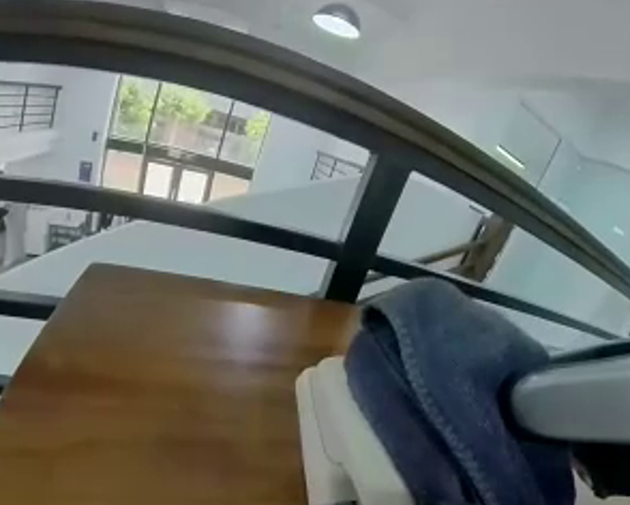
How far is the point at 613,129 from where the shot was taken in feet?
10.971

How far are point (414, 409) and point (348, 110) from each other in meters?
0.409

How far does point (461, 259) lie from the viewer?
301.3 cm

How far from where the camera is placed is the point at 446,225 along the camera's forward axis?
9.575 ft

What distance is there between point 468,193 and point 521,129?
16.203ft

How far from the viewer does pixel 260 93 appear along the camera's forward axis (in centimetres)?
40.7

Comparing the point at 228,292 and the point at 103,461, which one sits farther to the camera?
the point at 228,292

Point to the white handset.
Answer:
(341, 446)

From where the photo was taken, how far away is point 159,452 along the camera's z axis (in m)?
0.184

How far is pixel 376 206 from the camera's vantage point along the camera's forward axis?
524mm

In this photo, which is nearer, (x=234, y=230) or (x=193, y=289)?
(x=193, y=289)

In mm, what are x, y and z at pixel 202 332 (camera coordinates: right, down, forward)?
(-113, 75, 316)

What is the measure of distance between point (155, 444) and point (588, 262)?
91.5cm

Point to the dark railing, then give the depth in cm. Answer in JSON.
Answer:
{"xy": [341, 266], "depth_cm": 55.1}

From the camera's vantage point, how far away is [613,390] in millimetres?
74

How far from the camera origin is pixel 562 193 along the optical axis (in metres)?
4.650

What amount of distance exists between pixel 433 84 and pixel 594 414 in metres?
5.731

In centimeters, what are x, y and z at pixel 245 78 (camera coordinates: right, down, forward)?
(-8.6, -21.0, 39.7)

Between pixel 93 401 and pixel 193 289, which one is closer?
pixel 93 401
